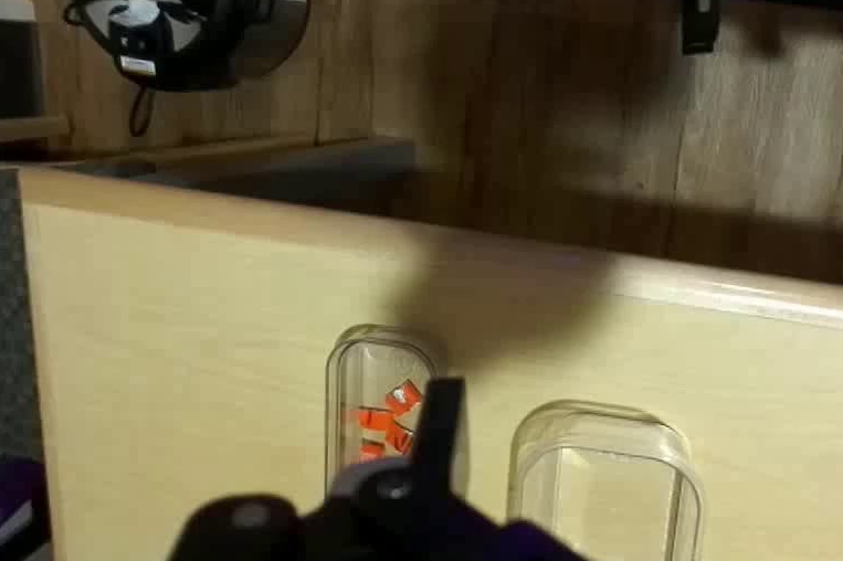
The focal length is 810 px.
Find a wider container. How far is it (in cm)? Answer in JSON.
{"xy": [607, 497], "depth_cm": 62.8}
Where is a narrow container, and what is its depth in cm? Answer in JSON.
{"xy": [372, 360], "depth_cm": 63.4}
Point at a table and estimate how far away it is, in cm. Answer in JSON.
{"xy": [192, 297], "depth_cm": 64.9}
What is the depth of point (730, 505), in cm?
61.4
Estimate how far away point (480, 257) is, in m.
0.596
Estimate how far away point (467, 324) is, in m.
0.611
